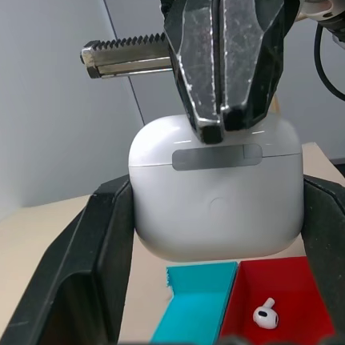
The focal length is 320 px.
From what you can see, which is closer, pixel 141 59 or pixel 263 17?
pixel 263 17

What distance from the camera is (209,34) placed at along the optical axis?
0.070 meters

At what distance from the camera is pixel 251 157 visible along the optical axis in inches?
3.29

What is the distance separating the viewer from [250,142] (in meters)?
0.084

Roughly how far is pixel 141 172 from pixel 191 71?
0.033 metres

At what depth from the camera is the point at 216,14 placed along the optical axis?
0.073 metres

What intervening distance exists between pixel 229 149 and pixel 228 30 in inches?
1.19

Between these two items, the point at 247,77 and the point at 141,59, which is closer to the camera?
the point at 247,77

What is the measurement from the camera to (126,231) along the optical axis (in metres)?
0.085

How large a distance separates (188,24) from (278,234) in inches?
2.30

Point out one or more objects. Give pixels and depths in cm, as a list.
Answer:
- white case (217, 208): 8.6 cm

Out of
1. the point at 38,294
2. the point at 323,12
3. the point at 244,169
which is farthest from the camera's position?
the point at 323,12

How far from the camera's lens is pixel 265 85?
0.069 m

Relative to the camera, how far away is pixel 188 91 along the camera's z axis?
0.069m

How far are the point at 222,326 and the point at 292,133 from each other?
0.177m

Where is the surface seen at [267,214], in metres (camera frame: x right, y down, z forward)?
(0.026, 0.011, 0.084)

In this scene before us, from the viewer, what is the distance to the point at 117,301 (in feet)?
0.242

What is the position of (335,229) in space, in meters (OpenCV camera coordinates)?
(0.039, 0.014, 0.073)
